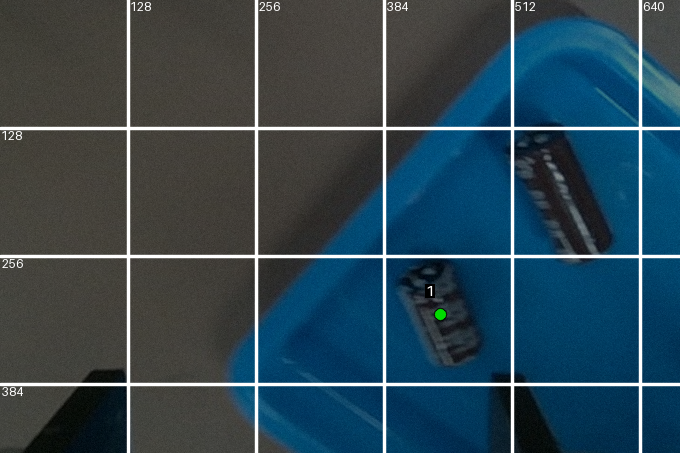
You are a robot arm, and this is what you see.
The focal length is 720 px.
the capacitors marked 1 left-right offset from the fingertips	right by 5.2cm
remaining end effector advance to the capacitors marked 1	17.6cm
